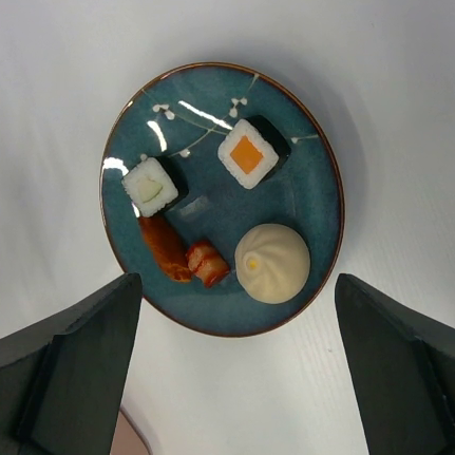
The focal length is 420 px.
With the food as the goal, is the required motion of the dark teal plate at x=322, y=226 to the left or to the right in the image?
Answer:
Left
With respect to the image's vertical axis, is the food displaced down or up from the pale bun?
Answer:
Up
In terms of width, is the pale bun smaller than 3 cm? Reply YES or NO.
Answer:
NO
